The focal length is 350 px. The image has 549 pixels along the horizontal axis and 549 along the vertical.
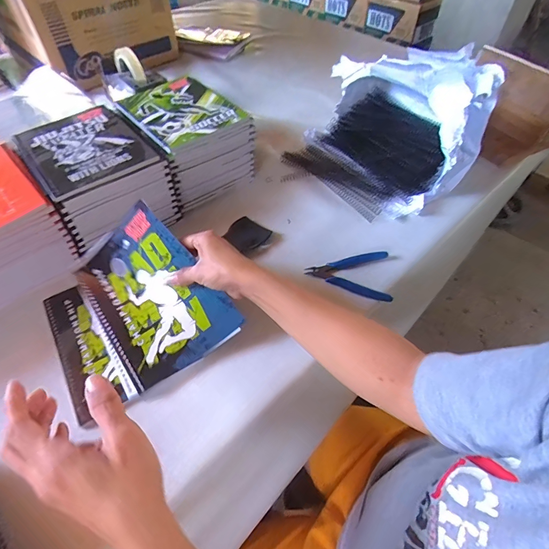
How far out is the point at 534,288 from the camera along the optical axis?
128.5 centimetres

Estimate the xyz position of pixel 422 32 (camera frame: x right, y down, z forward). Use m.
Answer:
(0.645, -1.058, 1.531)

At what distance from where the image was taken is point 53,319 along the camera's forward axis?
46.0 centimetres

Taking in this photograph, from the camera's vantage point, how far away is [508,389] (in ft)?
0.774

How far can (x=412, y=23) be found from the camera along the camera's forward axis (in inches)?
57.44

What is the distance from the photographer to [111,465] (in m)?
0.224

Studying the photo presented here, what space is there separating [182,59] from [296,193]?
0.622 metres

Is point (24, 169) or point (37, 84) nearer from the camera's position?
point (24, 169)

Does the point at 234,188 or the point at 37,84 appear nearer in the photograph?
the point at 234,188

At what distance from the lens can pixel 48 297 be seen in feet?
1.578

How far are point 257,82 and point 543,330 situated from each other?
1271mm

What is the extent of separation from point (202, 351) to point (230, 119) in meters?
0.366

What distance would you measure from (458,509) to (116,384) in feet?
1.139

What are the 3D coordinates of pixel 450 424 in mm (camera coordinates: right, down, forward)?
(137, 117, 274)

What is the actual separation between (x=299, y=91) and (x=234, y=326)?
0.677 m

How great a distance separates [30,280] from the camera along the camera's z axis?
1.578 ft

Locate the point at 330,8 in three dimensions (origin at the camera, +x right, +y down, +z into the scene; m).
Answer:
(0.268, -1.265, 1.665)

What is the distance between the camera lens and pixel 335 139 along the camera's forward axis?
683 mm

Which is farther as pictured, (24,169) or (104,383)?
(24,169)

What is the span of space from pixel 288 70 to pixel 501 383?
90.2 centimetres

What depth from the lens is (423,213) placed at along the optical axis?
0.570 m

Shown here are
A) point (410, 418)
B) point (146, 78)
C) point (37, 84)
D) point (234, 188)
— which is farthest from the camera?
point (37, 84)

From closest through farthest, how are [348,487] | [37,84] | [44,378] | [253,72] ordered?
[44,378] → [348,487] → [37,84] → [253,72]
